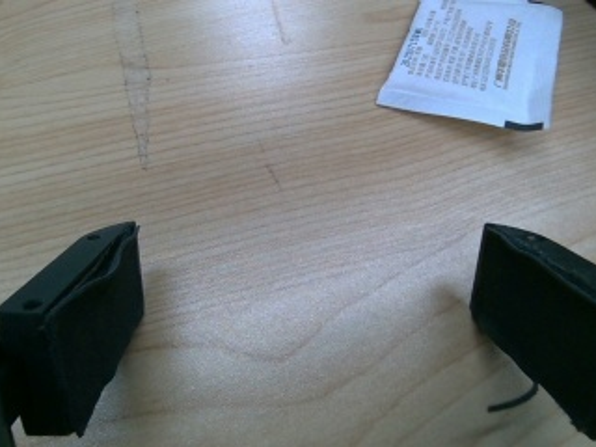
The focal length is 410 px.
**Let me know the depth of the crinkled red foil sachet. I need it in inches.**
not in view

